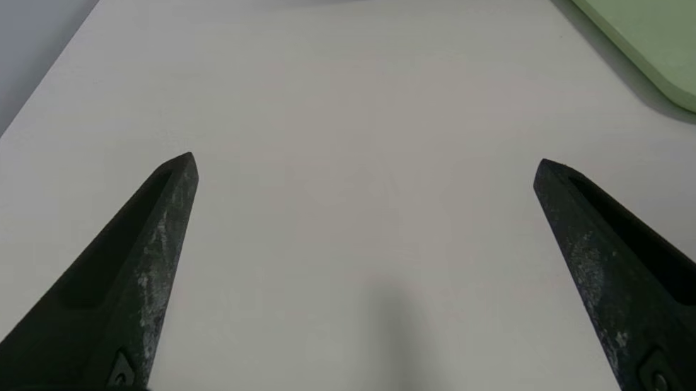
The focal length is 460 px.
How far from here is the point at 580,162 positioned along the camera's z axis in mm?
241

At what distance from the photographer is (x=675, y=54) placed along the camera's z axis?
29.5 cm

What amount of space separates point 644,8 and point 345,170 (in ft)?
0.869

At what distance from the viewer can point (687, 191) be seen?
22.1 centimetres

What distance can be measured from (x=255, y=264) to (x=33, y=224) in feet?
0.449

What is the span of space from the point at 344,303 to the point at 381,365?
0.102 ft

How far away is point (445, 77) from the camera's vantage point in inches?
11.98

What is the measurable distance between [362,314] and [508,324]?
0.058 m

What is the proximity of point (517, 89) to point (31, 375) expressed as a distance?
28.7 cm

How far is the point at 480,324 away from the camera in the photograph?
18.6cm

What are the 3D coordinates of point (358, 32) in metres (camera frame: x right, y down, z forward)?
(0.008, -0.130, 0.359)

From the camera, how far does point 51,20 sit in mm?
396

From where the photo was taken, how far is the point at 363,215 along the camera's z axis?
0.754 feet

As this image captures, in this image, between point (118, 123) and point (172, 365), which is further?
point (118, 123)

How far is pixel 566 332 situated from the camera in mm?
180

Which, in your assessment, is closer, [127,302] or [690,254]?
[127,302]

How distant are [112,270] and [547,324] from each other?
163 millimetres

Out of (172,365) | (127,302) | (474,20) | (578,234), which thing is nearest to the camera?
(127,302)

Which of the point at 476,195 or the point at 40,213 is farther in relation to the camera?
the point at 40,213

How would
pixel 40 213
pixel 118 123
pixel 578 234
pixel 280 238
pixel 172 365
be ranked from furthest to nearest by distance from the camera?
pixel 118 123 → pixel 40 213 → pixel 280 238 → pixel 172 365 → pixel 578 234

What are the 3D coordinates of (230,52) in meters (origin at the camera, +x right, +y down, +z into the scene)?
(-0.095, -0.114, 0.358)

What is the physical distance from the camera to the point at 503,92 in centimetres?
28.7

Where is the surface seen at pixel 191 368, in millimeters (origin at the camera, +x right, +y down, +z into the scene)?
(-64, 70, 183)
